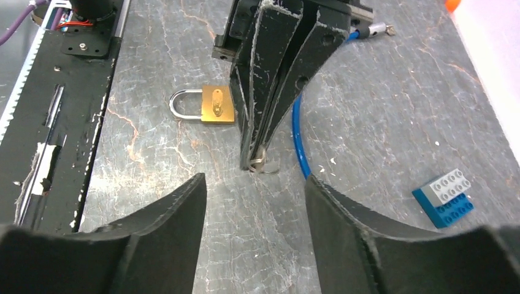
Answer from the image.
The gap between the jaw tips and the brass padlock is about 282mm.
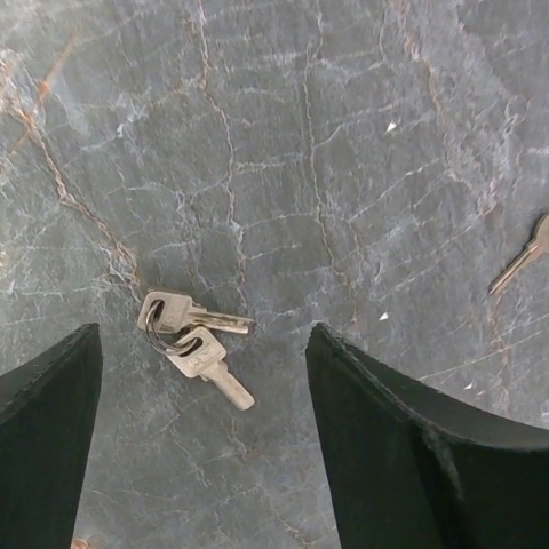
The gap between the jaw tips and the small key near <203, 365> is about 33mm.
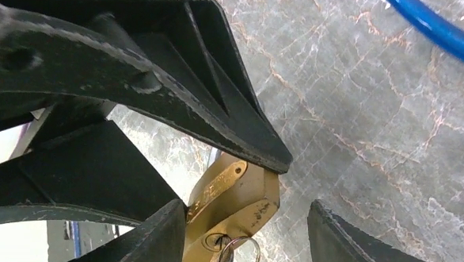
The gap between the jaw tips and the brass padlock is about 6mm.
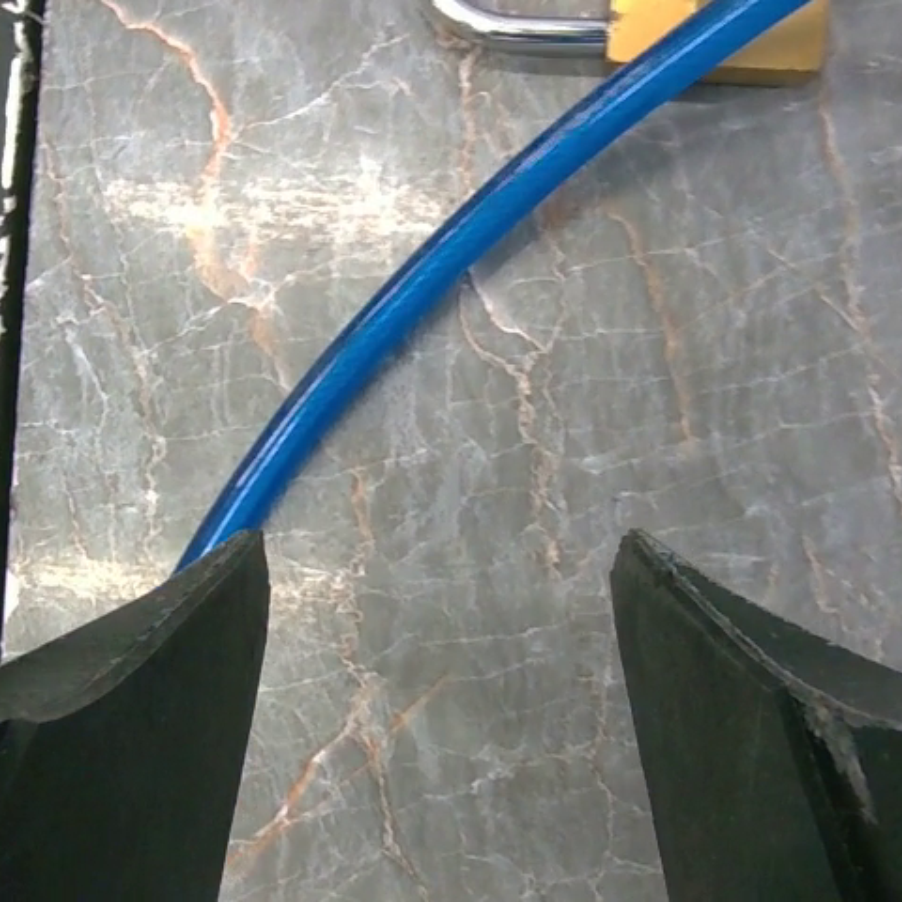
The gap between the jaw tips and the padlock is about 142mm.
